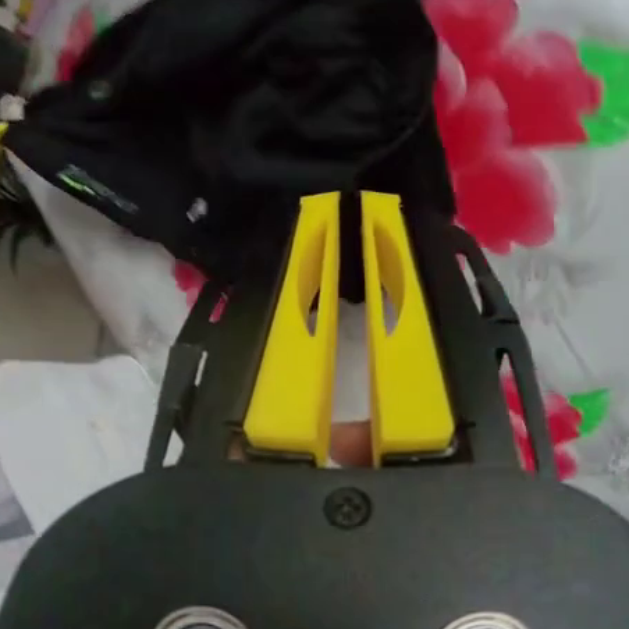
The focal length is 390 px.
Determine whether the spot at (533, 203) is positioned at a distance of less than 10 cm from the camera.
No
If you stretched a string from the spot at (606, 92) straight to the spot at (277, 539), how long would it be? (Unit: centimeters)
23.6
What's the distance to the spot at (558, 354) from the camera position? (Unit: centimeters)
18.7
Which one is more distant from the lens: the spot at (606, 92) or the spot at (277, 539)?
spot at (606, 92)
How far is the spot at (617, 295) from where the picture was taken? (Unit: centimeters)
16.6
Determine the distance from the spot at (533, 203) to the spot at (617, 295). (Unit: centimeters)
6.7
How far does the camera sit from the spot at (574, 231)? (Unit: centimeters)
17.4
